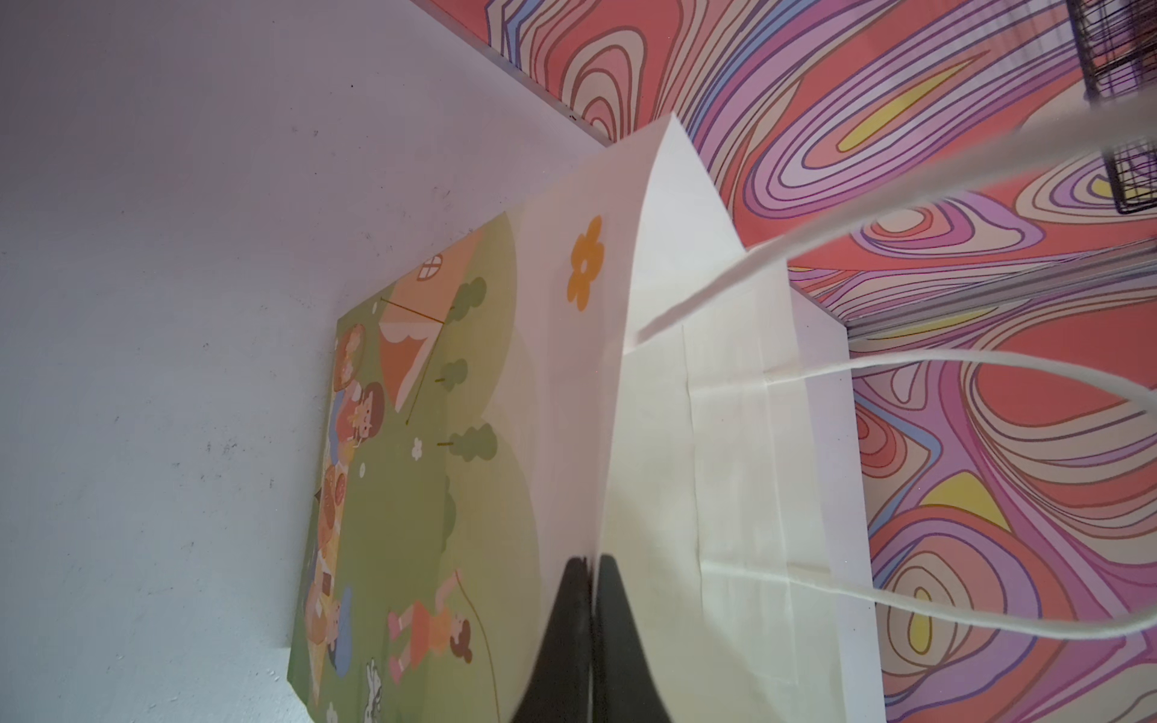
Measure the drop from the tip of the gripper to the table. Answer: I'd estimate 10.2in.
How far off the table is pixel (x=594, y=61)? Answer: Its height is 1.9in.
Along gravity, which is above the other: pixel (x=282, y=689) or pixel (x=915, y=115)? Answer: Pixel (x=915, y=115) is higher.
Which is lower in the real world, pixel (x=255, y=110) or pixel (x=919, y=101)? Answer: It's pixel (x=255, y=110).
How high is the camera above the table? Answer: The camera is at 13.6in.
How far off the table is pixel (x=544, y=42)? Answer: It's 1.1in up.
